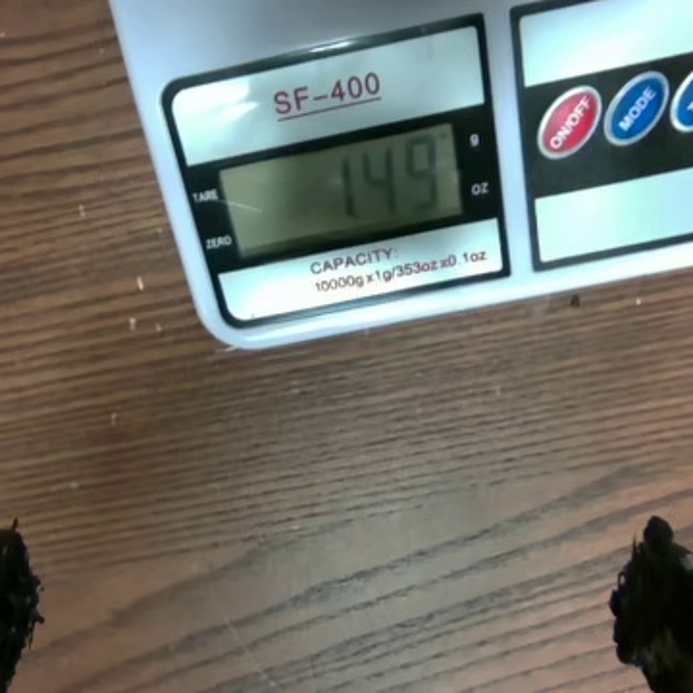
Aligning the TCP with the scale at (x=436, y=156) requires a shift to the right.
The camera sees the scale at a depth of 14 cm.
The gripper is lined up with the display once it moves 0 cm right and 4 cm up.
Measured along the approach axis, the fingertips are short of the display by 7 cm.
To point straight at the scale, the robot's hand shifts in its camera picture up.
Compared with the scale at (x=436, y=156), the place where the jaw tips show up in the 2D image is lower.
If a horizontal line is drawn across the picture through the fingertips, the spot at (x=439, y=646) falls below it.
